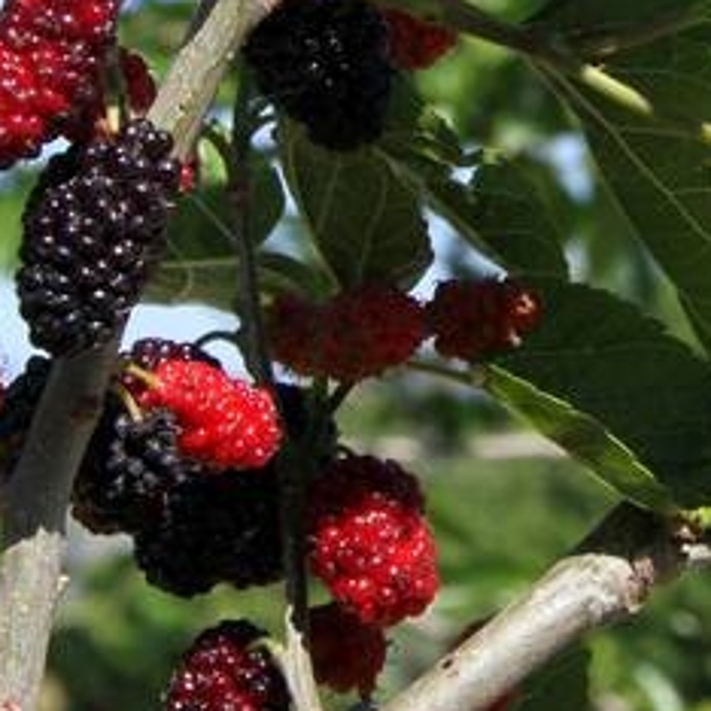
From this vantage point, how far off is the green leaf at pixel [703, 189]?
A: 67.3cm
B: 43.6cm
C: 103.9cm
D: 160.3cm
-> B
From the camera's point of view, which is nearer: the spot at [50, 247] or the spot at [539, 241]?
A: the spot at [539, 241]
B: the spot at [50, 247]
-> B
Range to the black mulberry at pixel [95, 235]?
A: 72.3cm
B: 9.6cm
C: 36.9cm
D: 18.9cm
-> C
